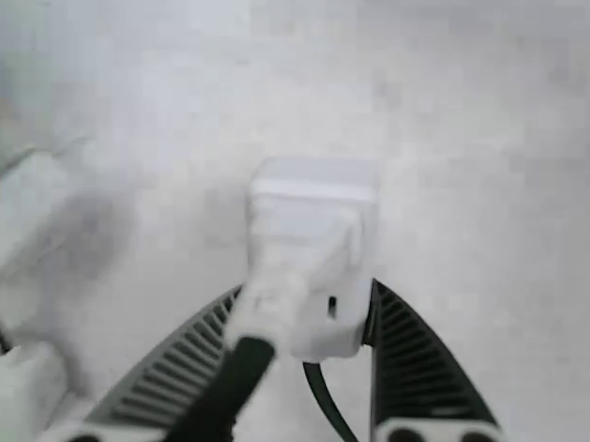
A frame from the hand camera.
What is the depth value of the spot at x=25, y=10?
[A] 0.160 meters [B] 0.075 meters
=> A
Looking at this photo, is the spot at x=338, y=50 farther from the camera than the spot at x=207, y=259?
[A] No [B] Yes
=> A
The spot at x=233, y=121 is how far from the camera?
[A] 0.166 meters [B] 0.282 meters
=> A
Tell me the distance from the viewpoint to the spot at x=28, y=65.
[A] 0.473 meters [B] 0.281 meters [C] 0.795 meters [D] 0.167 meters
=> D
From the spot at x=28, y=65, how far is the spot at x=25, y=10?
=> 0.020 meters
